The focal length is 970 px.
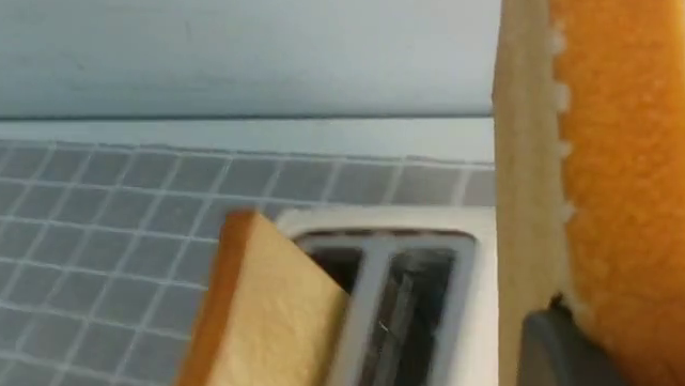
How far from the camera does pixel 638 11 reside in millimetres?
101

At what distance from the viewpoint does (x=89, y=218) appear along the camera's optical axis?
2.509ft

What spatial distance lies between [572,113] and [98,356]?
618 mm

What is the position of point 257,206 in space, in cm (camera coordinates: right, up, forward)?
(-6.2, -1.0, 70.3)

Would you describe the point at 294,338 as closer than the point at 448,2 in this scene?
Yes

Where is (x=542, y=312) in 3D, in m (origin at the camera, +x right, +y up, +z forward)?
(0.022, -0.013, 0.110)

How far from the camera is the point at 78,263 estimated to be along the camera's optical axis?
2.423ft

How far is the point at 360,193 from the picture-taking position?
675mm

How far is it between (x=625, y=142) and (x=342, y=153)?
60.7 centimetres

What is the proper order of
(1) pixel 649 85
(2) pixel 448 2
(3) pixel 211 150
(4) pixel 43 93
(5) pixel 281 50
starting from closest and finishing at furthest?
(1) pixel 649 85
(2) pixel 448 2
(5) pixel 281 50
(3) pixel 211 150
(4) pixel 43 93

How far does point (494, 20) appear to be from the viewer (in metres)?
0.61

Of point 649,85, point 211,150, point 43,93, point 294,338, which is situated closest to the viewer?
point 649,85

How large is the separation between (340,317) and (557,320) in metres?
0.32

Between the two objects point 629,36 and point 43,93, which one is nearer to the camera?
point 629,36

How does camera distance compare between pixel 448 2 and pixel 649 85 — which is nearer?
pixel 649 85

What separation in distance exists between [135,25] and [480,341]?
450 mm

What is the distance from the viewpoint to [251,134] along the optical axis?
755mm

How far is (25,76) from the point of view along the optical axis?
33.66 inches

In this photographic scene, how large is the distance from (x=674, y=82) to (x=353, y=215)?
0.35 metres

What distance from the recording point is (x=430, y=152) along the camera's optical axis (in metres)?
0.67

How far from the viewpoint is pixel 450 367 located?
376 mm

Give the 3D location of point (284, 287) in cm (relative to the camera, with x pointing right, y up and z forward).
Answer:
(-2.4, -3.8, 39.5)

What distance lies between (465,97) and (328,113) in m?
0.12
